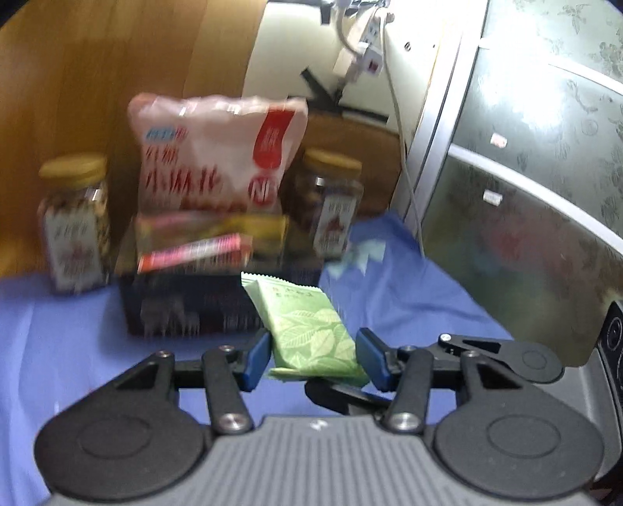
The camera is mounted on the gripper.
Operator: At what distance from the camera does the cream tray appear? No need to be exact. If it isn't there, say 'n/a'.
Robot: n/a
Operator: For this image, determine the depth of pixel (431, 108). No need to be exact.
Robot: 0.54 m.
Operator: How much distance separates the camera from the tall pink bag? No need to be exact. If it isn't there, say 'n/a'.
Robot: That's 0.32 m.
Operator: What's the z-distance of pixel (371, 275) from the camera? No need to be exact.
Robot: That's 0.44 m.
